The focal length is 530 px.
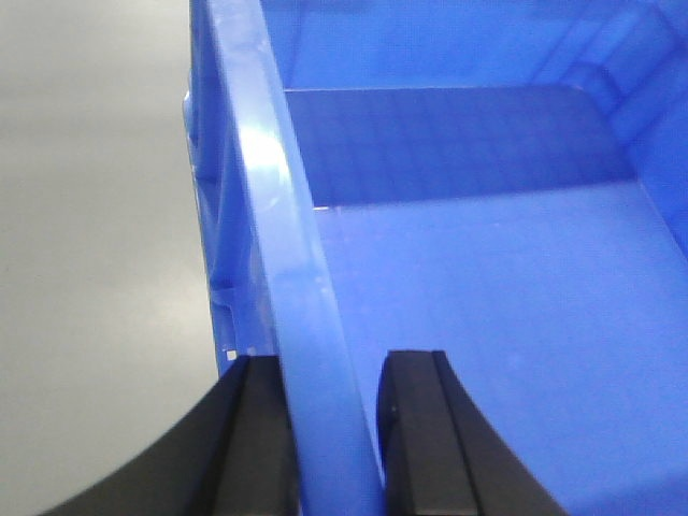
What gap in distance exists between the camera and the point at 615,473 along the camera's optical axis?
0.301 metres

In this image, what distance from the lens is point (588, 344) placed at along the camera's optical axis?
310 millimetres

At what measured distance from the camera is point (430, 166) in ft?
1.191

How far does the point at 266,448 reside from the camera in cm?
8.2

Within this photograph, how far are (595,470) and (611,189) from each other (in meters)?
0.193

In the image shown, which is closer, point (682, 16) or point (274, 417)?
point (274, 417)

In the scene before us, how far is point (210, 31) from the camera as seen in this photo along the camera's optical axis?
148 mm

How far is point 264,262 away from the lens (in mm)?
101

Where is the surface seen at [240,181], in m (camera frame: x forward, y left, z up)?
(0.135, 0.024, 0.014)

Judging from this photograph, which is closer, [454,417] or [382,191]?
[454,417]

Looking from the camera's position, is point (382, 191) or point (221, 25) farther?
point (382, 191)

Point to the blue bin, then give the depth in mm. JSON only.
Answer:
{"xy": [484, 324], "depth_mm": 306}

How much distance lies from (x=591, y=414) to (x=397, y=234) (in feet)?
0.490

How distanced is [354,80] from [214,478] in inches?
12.97

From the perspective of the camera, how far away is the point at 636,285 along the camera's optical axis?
1.128 ft

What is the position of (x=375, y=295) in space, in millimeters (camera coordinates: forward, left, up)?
(311, -25, -36)

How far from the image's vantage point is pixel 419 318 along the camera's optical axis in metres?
0.300

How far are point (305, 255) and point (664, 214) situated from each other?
0.374 metres
